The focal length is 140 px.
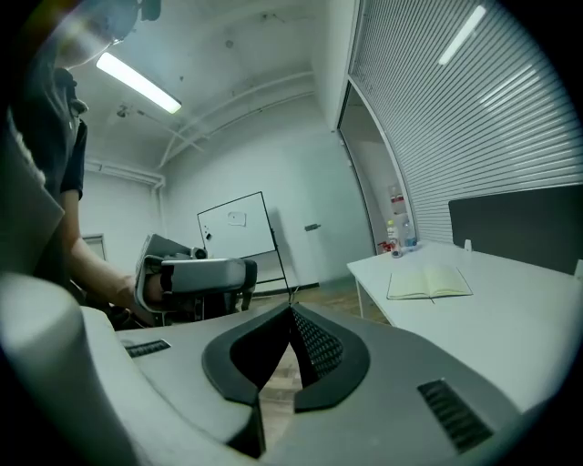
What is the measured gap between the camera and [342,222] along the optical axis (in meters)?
1.831

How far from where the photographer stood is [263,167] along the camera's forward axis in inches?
83.77

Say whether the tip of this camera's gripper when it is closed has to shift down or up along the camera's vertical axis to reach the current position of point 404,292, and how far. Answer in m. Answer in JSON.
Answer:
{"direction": "down", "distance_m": 0.164}

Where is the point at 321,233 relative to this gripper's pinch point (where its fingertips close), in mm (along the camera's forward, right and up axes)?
(1781, 404, 14)

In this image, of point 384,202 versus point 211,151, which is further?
point 211,151

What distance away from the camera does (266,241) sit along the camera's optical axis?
6.290 feet

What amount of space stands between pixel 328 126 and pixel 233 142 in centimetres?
169.6

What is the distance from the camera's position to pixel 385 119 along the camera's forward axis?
76.5cm

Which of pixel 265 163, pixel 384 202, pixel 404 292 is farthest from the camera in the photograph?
pixel 265 163

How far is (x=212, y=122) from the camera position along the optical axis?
1921 mm

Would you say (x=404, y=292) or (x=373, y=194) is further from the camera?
(x=373, y=194)

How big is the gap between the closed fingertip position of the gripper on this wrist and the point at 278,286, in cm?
222.7

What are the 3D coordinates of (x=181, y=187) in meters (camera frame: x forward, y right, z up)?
(2.325, -2.277, 0.899)

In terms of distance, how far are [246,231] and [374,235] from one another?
1820 millimetres

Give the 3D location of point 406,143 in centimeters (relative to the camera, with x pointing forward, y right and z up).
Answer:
(67.9, 77.1, 59.1)

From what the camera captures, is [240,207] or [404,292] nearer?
[404,292]

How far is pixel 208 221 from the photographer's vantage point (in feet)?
6.477

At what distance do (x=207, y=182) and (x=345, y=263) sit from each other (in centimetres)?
273.0

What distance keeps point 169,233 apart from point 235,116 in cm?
269.4

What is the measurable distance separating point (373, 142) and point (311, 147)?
1069 millimetres

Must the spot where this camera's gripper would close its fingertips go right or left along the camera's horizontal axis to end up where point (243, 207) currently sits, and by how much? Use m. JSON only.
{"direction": "left", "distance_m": 0.699}

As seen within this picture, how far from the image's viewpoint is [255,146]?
212.7cm

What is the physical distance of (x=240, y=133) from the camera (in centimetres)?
214.7

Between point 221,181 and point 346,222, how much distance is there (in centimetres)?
217.5

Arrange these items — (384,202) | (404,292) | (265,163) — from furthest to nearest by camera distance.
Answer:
1. (265,163)
2. (384,202)
3. (404,292)

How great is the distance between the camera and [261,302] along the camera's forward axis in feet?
6.574

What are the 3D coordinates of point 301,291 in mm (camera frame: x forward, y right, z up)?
(2120, 139, -989)
